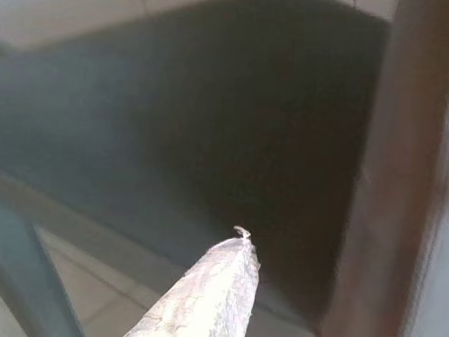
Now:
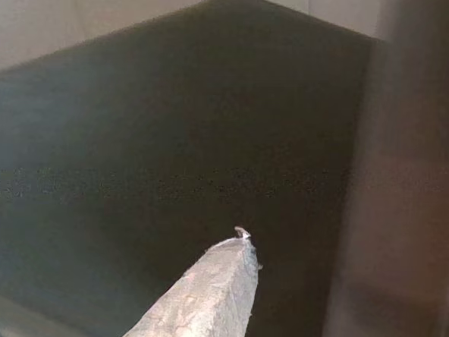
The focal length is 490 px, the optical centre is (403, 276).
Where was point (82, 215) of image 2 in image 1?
[135, 162]
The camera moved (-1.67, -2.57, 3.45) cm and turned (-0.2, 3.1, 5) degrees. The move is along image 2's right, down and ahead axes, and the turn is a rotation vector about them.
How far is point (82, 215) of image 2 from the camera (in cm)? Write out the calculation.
In image 1: (135, 162)
Lens distortion: too large to triangulate
Depth by eye ≈ 27.5 cm
